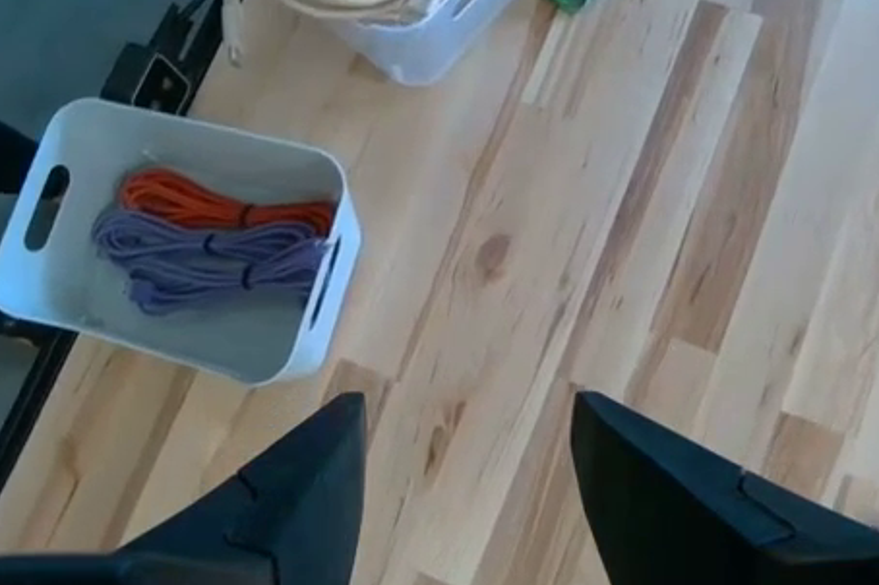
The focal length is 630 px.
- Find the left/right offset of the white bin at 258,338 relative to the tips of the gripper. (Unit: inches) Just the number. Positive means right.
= -4.6
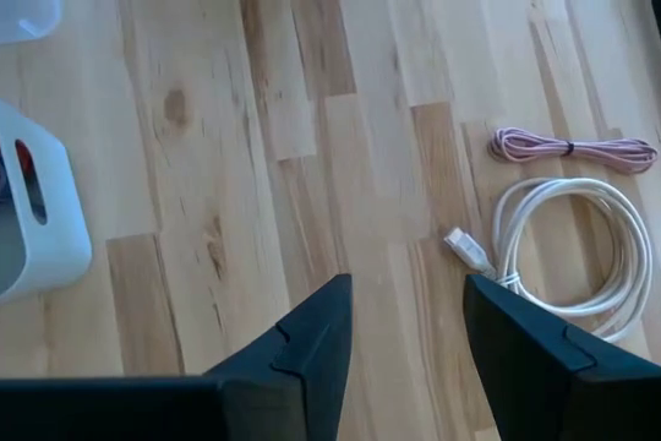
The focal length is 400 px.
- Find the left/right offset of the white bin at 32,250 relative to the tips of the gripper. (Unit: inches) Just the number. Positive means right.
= -8.5
